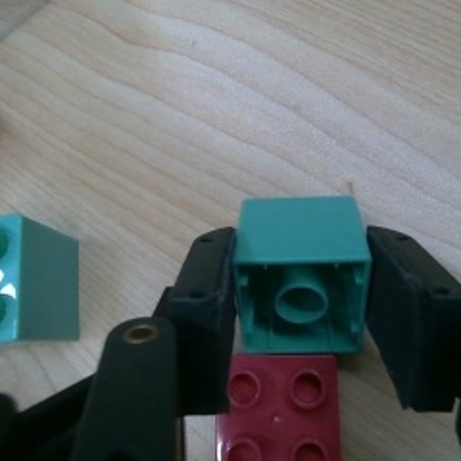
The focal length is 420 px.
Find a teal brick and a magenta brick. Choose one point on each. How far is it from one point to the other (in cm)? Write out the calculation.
Teal brick: pixel (14, 266), depth ≈ 10.1 cm
Magenta brick: pixel (277, 427), depth ≈ 10.4 cm
Difference in the image plane ≈ 7.6 cm
Depth difference = 10.4 - 10.1 = 0.3 cm
Straight-line distance = √(difference in the image plane² + depth difference²) = √(7.6² + 0.3²) = 7.6 cm
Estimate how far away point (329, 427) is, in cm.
10.3
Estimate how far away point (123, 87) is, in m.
0.145
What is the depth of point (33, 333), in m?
0.103
